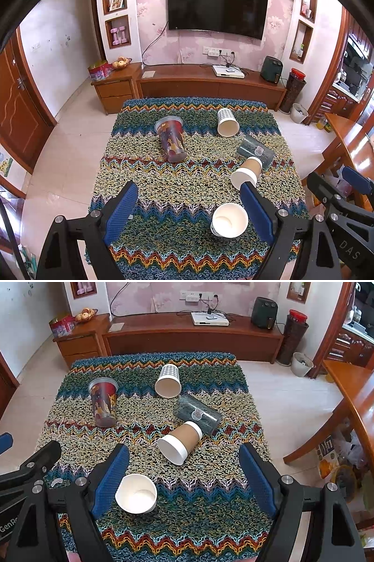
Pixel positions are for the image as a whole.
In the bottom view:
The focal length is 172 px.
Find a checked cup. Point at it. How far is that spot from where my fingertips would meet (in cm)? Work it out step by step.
Where the fingertips would meet: at (186, 446), depth ≈ 12.9 cm
Checked cup: at (168, 380), depth ≈ 47.6 cm
Forward = object depth - fingertip depth = 47.6 - 12.9 = 34.7 cm
Right of the fingertips ≈ -4.6 cm
Down from the fingertips ≈ -8.8 cm
Straight-line distance = √(forward² + right² + down²) = √(34.7² + (-4.6)² + (-8.8)²) = 36.1 cm
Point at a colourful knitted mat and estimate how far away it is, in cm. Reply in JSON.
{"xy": [196, 522], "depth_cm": 29.5}
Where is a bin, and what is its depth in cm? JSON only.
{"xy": [301, 363], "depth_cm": 155.9}
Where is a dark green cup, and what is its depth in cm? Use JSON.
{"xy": [197, 412], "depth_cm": 40.9}
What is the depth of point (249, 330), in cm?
154.3
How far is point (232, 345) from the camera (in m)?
1.635
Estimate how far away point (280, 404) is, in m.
1.433
